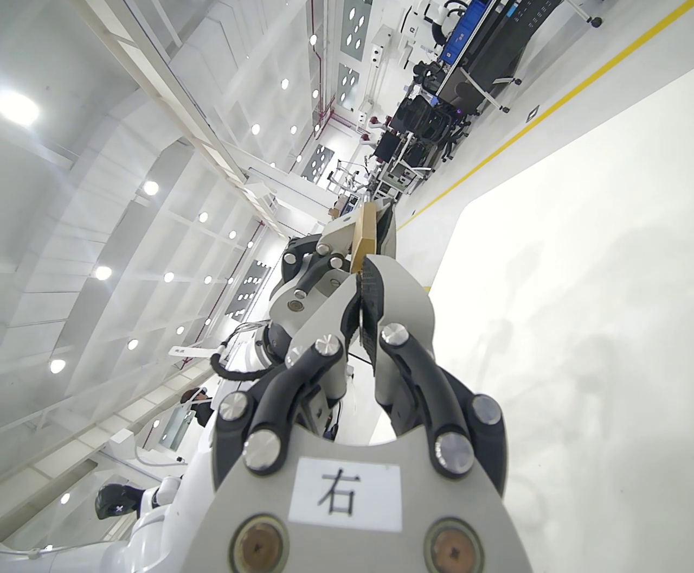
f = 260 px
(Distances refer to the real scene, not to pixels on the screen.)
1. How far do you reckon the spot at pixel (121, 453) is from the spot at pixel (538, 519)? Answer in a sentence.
The vector from the spot at pixel (121, 453) to the spot at pixel (538, 519) has a length of 6552 millimetres.
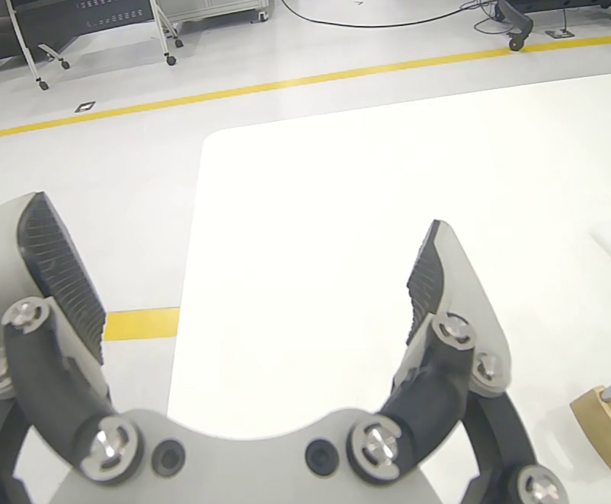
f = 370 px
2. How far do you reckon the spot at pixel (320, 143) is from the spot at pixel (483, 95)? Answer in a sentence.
The vector from the spot at pixel (320, 143) to the spot at pixel (483, 95) has a length of 234 millimetres.
